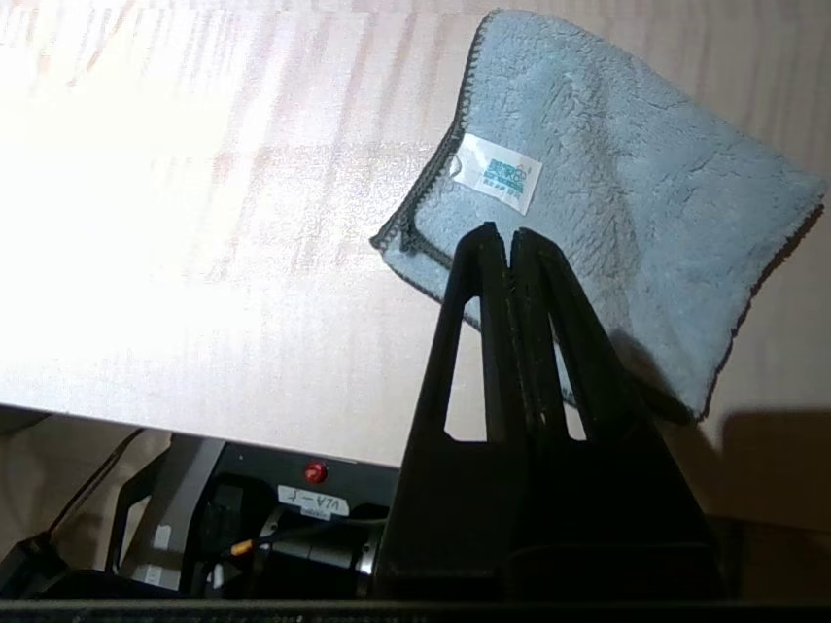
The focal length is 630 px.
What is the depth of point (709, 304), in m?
0.231
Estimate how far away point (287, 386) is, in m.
0.283
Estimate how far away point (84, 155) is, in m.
0.313
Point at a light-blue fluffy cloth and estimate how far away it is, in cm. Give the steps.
Position in the image: (670, 203)
Endpoints: (447, 132), (752, 287)
Size in pixels = √((752 − 447)² + (287 − 132)²) = 342 px
Actual size ≈ 13.1 cm
Distance = focal length × actual size / size in pixels = 630 × 13.1 / 342 = 24.1 cm
